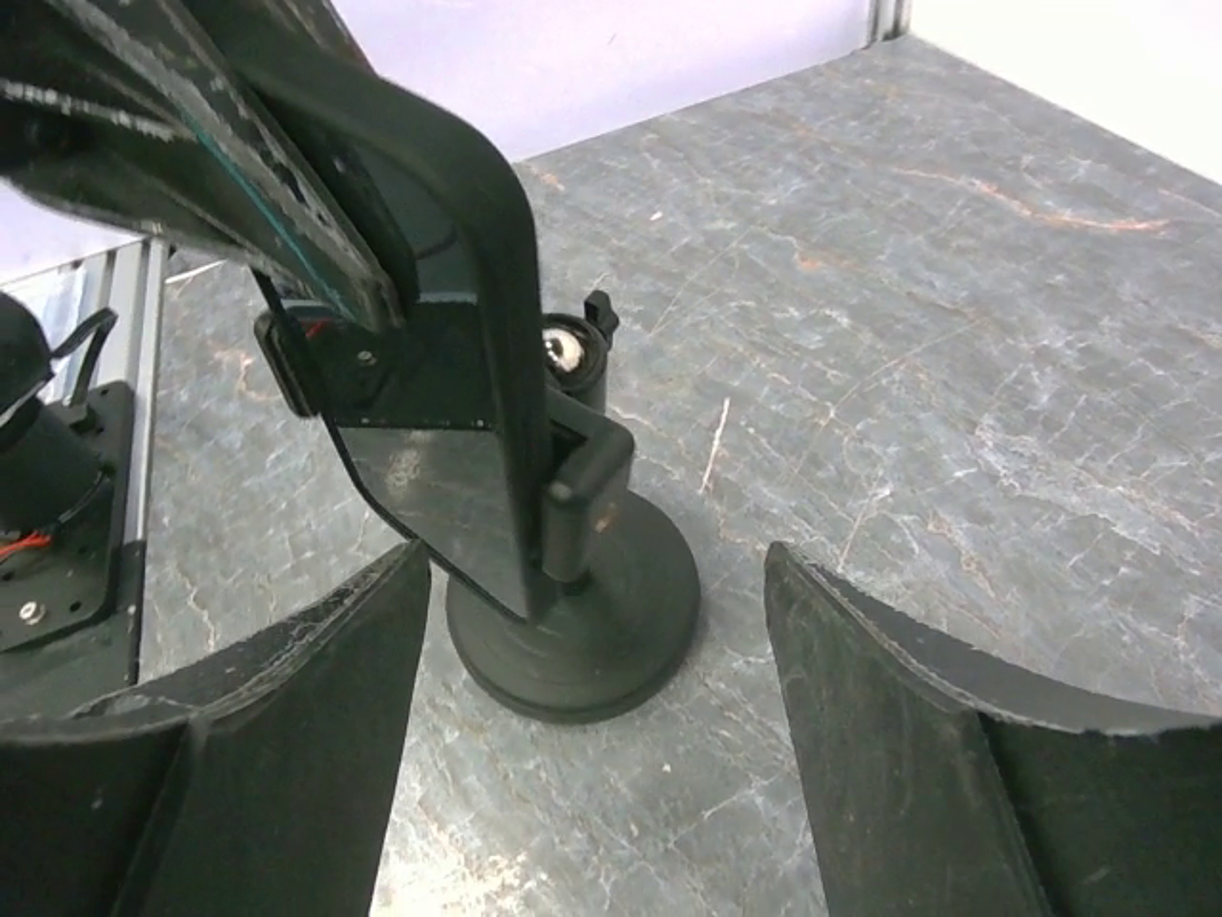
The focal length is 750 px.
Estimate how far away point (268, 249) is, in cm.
12.7
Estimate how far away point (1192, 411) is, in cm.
37.1
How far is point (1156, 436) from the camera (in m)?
0.364
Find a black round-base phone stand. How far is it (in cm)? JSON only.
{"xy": [613, 640], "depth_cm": 31.4}
